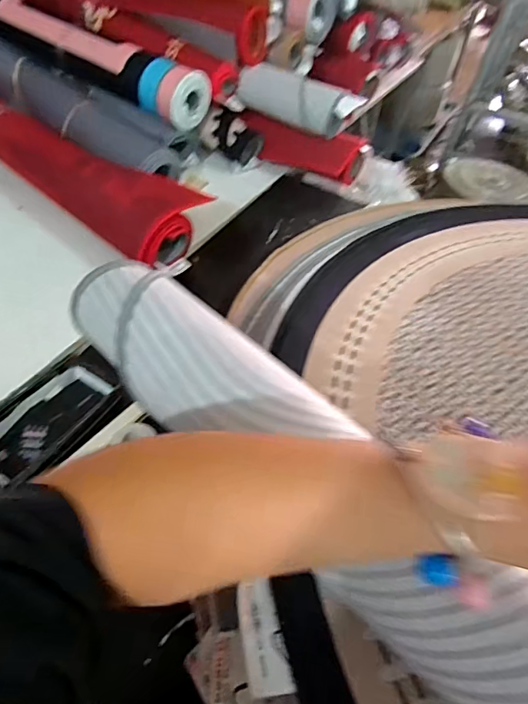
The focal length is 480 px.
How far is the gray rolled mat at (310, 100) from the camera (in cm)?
121.3
